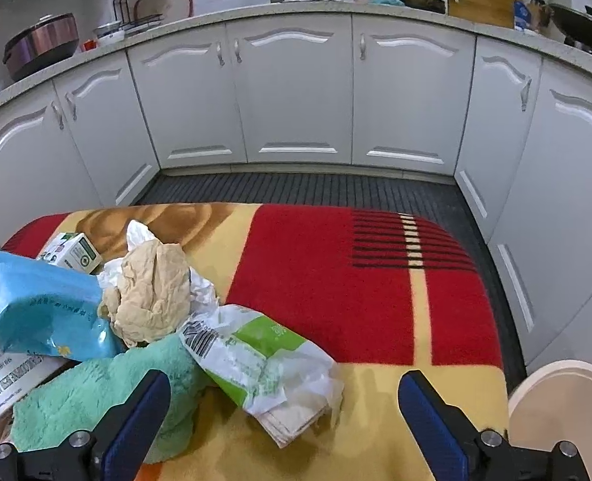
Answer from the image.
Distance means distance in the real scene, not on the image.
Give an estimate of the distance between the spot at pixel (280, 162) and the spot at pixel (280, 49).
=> 511 mm.
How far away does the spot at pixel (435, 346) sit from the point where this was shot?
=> 164 mm.
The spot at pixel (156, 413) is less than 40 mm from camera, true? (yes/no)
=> No.
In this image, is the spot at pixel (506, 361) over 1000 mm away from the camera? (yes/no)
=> No.
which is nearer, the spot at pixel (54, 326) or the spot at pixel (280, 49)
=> The spot at pixel (54, 326).
